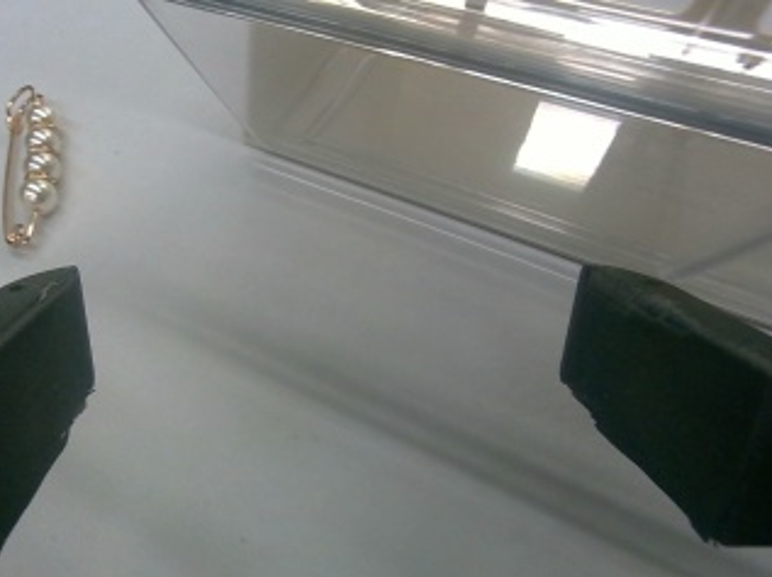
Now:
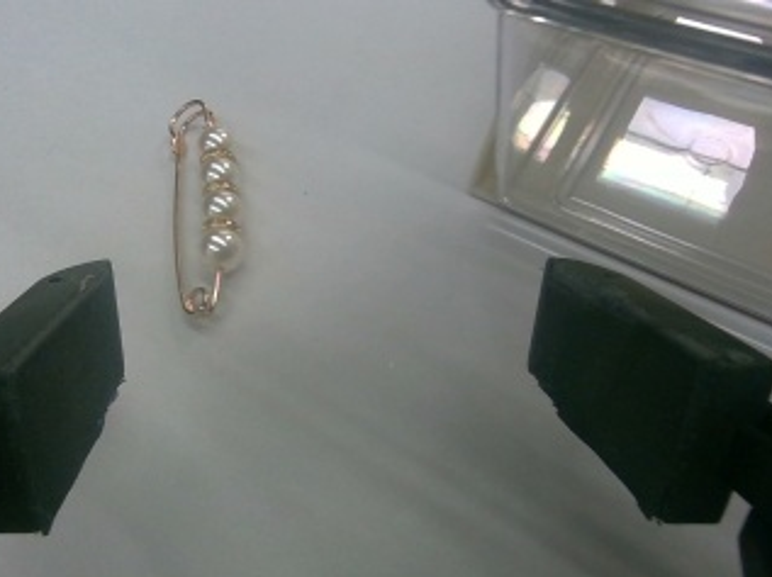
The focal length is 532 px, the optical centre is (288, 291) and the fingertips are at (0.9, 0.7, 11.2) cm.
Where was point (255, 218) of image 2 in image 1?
[73, 173]
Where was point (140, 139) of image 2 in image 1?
out of view
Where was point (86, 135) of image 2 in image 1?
out of view
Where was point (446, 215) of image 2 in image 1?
[225, 161]
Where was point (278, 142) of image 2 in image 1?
[95, 115]
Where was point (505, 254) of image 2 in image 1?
[271, 187]
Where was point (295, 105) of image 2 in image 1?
[111, 86]
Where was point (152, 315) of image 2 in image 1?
out of view
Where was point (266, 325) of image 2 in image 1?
[73, 248]
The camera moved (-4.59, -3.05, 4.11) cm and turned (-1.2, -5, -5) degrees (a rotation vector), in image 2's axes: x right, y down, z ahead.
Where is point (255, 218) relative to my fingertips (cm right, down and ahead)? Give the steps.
Match in image 1: (73, 173)
Lens distortion: small
Corrected for the turn = (73, 173) rotated by (1.2, 5, 5) degrees = (135, 149)
Shift in x = 135 − 255 = -120 px
Pixels from centre = 135 − 288 = -153 px
Depth = (focal length × move right − pixels from centre × move ahead) ÷ shift = (532 × (-4.59) − (-153) × 4.11) ÷ (-120) = (-2441.88 − (-628.83)) ÷ (-120) = -1813.05 ÷ (-120) = 15.1 cm
Right of the camera = (x − centre x) × depth ÷ focal length = (255 − 288) × 15.1 ÷ 532 = -0.9 cm
Down from the camera = (y − centre y) × depth ÷ focal length = (218 − 291) × 15.1 ÷ 532 = -2.1 cm
From the fingertips = (right, down, depth) − fingertips = (-0.9, -2.1, 15.1) − (0.9, 0.7, 11.2) = (-1.8, -2.8, 3.9) cm
Would the fingertips close on that exact spot? no
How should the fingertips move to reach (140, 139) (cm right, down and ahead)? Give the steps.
Match in image 1: out of view, so can't triangulate
Depth by eye ≈ 16.8 cm
Right of the camera = (x − centre x) × depth ÷ focal length = (140 − 288) × 16.8 ÷ 532 = -4.7 cm
Down from the camera = (y − centre y) × depth ÷ focal length = (139 − 291) × 16.8 ÷ 532 = -4.8 cm
From the fingertips = (right, down, depth) − fingertips = (-4.7, -4.8, 16.8) − (0.9, 0.7, 11.2) = (-5.6, -5.5, 5.6) cm
Would the fingertips close on that exact spot? no
